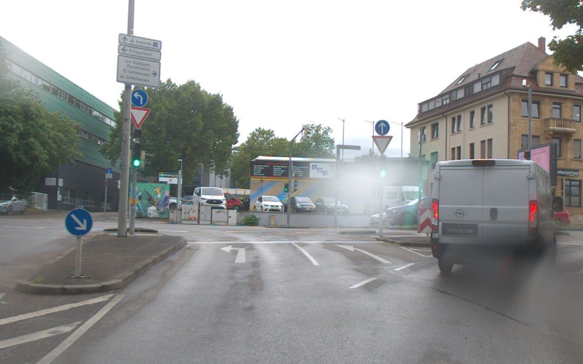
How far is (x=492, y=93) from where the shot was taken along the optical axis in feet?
187

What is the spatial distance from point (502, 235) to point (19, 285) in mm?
8044

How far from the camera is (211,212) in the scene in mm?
44830

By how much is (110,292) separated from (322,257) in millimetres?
6129

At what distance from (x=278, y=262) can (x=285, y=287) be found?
3555mm

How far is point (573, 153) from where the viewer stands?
2201 inches

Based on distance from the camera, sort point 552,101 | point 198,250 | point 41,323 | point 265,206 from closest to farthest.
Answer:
1. point 41,323
2. point 198,250
3. point 265,206
4. point 552,101

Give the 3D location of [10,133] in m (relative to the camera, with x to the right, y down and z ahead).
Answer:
(-21.86, -3.63, 48.65)

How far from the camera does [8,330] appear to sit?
20.8 ft

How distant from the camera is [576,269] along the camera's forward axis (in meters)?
13.1

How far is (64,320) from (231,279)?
345 centimetres

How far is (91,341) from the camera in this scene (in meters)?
6.18

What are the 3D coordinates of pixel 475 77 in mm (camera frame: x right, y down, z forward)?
(19870, -10699, 65268)

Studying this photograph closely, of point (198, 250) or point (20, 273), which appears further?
point (198, 250)

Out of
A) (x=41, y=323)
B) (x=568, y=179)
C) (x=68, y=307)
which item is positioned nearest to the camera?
(x=41, y=323)

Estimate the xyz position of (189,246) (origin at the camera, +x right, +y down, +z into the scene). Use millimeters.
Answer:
(-2792, 1687, 16750)

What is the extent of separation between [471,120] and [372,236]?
139ft

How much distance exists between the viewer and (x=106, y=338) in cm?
619

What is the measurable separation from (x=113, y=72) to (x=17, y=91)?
36.5 meters

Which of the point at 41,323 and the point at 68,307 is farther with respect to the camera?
the point at 68,307

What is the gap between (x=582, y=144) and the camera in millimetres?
56341

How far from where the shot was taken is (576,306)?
8380mm
